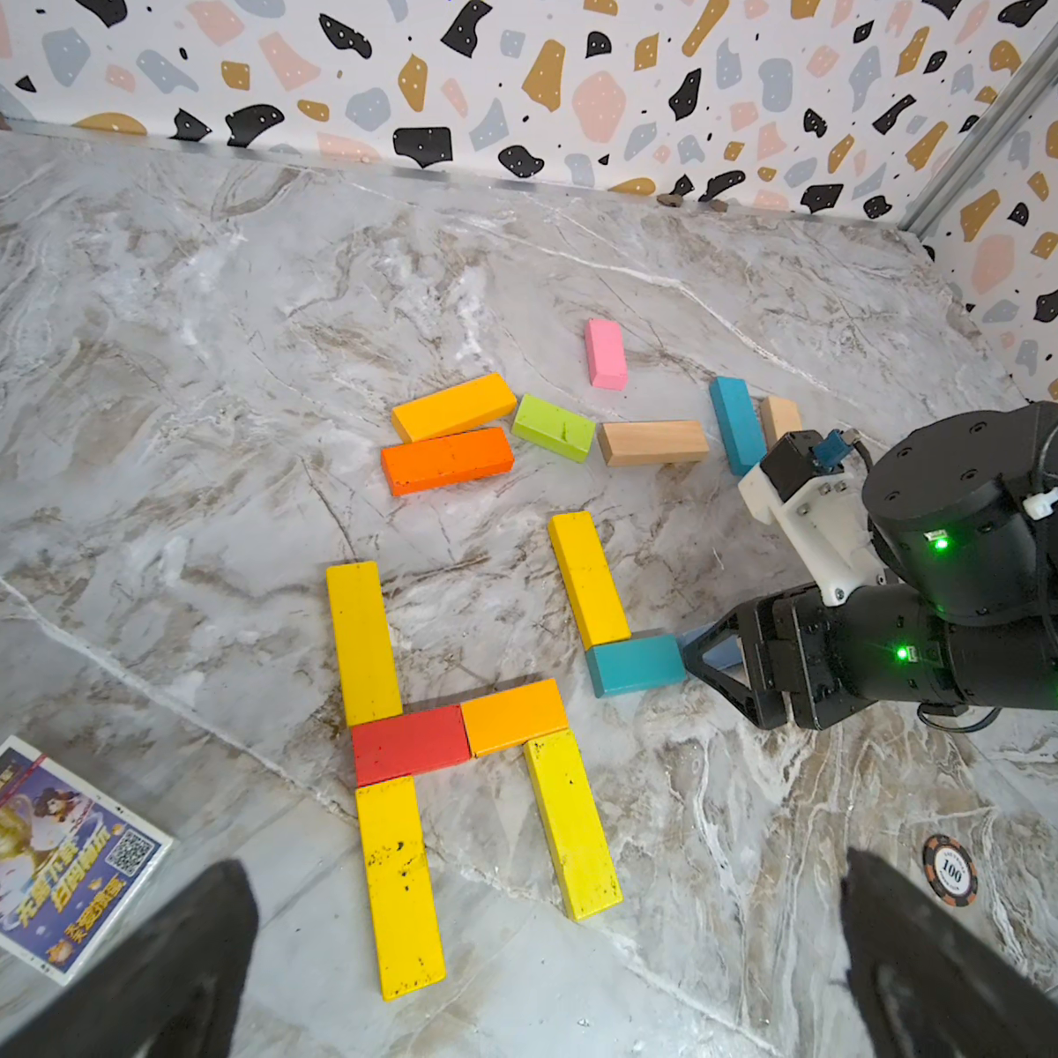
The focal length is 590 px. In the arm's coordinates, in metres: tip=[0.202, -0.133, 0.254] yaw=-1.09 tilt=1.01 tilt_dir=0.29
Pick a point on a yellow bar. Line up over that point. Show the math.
Yellow bar: pixel (393, 850)
Going straight down, the gripper lands at: (407, 899)
Error right in the picture ≈ -0.009 m
Error up in the picture ≈ 0.021 m
Picture right, in the arm's axes = (cos(yaw), sin(yaw)) = (cos(-1.09), sin(-1.09)) = (0.462, -0.887)
Picture up, in the arm's axes = (-sin(yaw), cos(yaw)) = (0.887, 0.462)
Move = error right × picture right + error up × picture up = -0.009 × (0.462, -0.887) + 0.021 × (0.887, 0.462) = (0.014, 0.018) m
New position = tip + move = (0.202, -0.133) + (0.014, 0.018) = (0.216, -0.115) m
Distance to move = √(0.014² + 0.018²) = 0.023 m
Lined up to begin with (within 0.02 m)? 0.023 ≥ 0.02, so no
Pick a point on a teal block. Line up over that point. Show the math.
Teal block: pixel (629, 666)
Going straight down, the gripper lands at: (407, 899)
Error right in the picture ≈ 0.124 m
Error up in the picture ≈ 0.121 m
Picture right, in the arm's axes = (cos(yaw), sin(yaw)) = (cos(-1.09), sin(-1.09)) = (0.462, -0.887)
Picture up, in the arm's axes = (-sin(yaw), cos(yaw)) = (0.887, 0.462)
Move = error right × picture right + error up × picture up = 0.124 × (0.462, -0.887) + 0.121 × (0.887, 0.462) = (0.165, -0.054) m
New position = tip + move = (0.202, -0.133) + (0.165, -0.054) = (0.367, -0.187) m
Distance to move = √(0.165² + (-0.054)²) = 0.174 m
Lined up to begin with (within 0.02 m)? 0.174 ≥ 0.02, so no
